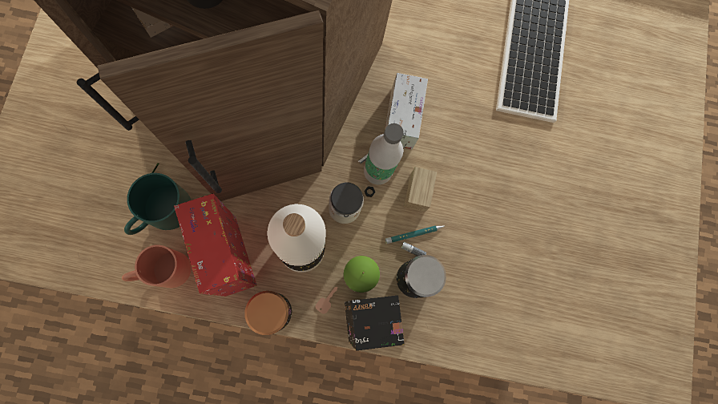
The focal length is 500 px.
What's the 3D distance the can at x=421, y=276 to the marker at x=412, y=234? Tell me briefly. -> approx 13.3 cm
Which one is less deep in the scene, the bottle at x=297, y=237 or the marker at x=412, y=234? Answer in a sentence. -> I'd say the bottle.
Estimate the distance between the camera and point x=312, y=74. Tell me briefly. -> Looks like 58.3 cm.
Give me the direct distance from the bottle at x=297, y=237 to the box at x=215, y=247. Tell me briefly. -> Roughly 14.8 cm in a straight line.
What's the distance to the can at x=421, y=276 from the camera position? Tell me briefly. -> Estimated at 87.4 cm.
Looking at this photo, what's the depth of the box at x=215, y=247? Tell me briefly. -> 75.7 cm, roughly.
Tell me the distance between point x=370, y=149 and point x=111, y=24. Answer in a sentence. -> I'd say 48.8 cm.
